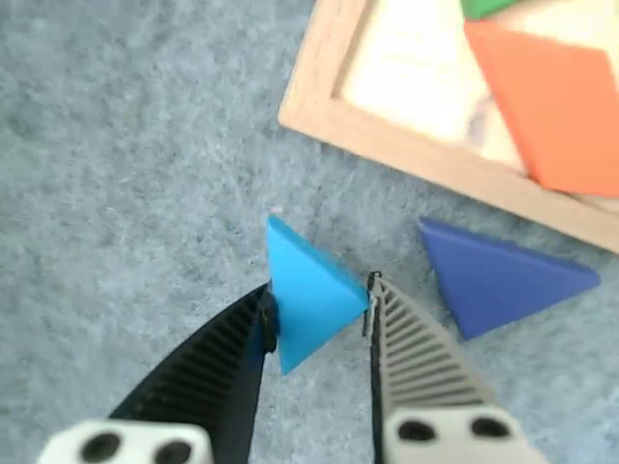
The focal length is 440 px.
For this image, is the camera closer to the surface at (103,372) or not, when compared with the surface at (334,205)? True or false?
false
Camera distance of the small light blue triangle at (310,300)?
11.6 cm
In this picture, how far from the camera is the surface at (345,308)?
11.5 cm
